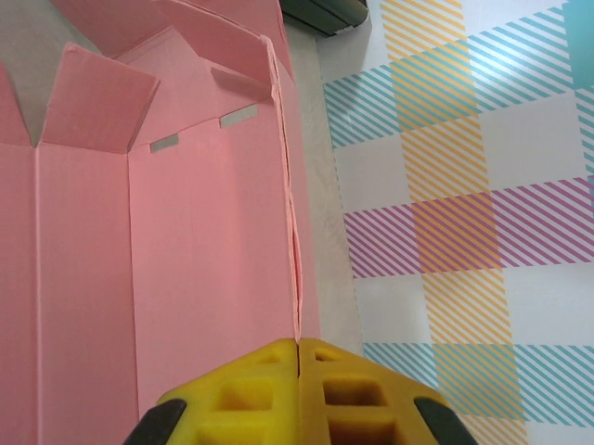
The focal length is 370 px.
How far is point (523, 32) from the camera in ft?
1.217

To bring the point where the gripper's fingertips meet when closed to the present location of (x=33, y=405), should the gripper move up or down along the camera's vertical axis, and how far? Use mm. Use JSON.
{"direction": "down", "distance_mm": 36}

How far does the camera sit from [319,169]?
1.344 feet

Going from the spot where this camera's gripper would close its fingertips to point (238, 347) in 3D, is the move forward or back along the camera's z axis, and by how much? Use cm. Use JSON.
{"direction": "forward", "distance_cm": 5.4}

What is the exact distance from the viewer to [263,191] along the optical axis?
0.471ft

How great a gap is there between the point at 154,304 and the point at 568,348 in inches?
16.35

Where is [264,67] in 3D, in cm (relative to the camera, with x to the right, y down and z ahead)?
(-1.0, -5.7, 13.2)

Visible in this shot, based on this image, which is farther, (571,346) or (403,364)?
(403,364)

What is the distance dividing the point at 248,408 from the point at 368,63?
45.6 cm

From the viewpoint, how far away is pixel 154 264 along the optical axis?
175 millimetres

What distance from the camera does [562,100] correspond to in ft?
1.181

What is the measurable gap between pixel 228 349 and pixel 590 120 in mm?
405

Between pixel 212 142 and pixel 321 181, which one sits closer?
pixel 212 142

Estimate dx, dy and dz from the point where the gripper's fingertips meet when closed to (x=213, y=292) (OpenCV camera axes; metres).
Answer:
(-0.035, -0.006, 0.063)

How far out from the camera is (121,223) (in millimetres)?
181

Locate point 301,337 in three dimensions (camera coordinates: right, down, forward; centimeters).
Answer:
(0.2, 2.8, 9.0)

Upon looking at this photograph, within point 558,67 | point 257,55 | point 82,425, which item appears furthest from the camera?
point 558,67

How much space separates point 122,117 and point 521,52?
397 mm

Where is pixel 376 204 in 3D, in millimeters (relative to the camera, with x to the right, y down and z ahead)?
(105, -24, 458)

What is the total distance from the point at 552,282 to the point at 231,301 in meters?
0.374

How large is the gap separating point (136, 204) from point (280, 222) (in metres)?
0.086

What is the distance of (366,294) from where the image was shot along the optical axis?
0.473 metres

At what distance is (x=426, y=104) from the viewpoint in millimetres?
422

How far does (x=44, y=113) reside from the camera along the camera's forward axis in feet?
0.517

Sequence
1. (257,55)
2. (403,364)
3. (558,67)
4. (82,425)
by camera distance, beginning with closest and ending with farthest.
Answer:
(257,55), (82,425), (558,67), (403,364)

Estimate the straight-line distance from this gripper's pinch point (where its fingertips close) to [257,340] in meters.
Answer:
0.052

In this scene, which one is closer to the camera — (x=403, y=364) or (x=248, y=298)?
(x=248, y=298)
